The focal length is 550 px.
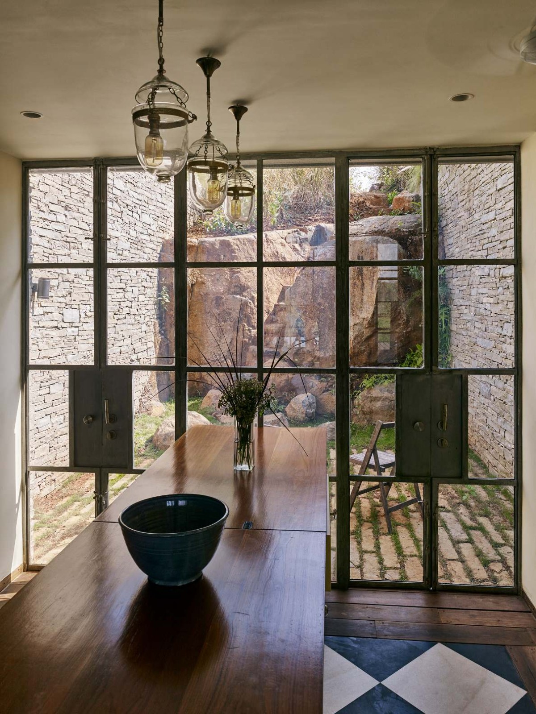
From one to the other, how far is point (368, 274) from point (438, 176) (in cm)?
73

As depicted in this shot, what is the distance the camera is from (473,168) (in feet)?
11.0

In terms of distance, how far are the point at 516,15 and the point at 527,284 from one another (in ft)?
5.53

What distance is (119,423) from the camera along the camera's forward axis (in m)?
3.67

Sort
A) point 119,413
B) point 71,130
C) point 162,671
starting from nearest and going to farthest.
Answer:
point 162,671
point 71,130
point 119,413

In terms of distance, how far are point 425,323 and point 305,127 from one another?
1359 mm

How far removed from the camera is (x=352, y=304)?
345 cm

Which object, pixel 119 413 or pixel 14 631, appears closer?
pixel 14 631

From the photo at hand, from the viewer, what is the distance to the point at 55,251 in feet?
11.9

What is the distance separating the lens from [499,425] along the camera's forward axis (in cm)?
338

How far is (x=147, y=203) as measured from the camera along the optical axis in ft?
11.7

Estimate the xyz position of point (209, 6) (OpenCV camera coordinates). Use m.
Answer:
(-0.19, -1.15, 1.79)

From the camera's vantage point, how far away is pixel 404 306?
341cm

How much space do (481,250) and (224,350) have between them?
171cm

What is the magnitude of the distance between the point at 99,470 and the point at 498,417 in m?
2.59

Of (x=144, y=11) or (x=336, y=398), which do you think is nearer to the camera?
(x=144, y=11)

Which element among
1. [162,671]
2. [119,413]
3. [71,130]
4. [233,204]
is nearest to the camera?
[162,671]

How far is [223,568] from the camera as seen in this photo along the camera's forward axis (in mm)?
1495

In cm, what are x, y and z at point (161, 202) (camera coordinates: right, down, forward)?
(-69, -100, 354)

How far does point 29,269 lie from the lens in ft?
11.9

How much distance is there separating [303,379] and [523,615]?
6.06 ft

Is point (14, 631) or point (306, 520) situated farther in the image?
point (306, 520)

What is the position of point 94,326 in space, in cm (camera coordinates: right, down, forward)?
(-115, -20, 363)
